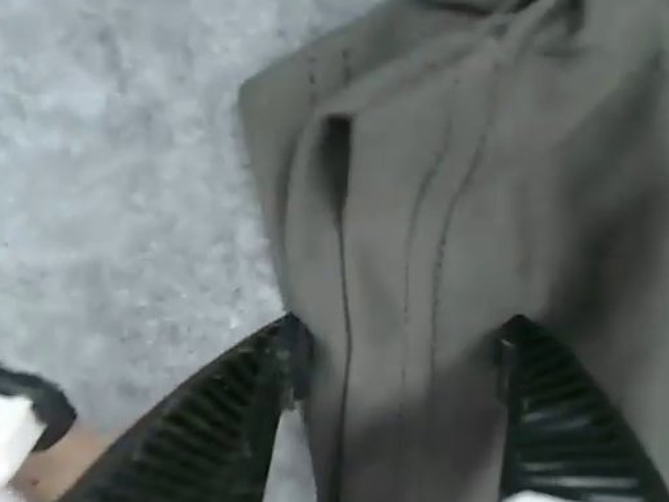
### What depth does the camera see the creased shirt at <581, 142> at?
99 millimetres

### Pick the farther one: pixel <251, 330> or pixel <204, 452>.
pixel <251, 330>

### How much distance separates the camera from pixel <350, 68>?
94 millimetres

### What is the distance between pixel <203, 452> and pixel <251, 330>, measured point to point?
32 millimetres

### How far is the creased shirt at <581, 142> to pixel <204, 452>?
78 millimetres

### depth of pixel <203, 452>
92 millimetres

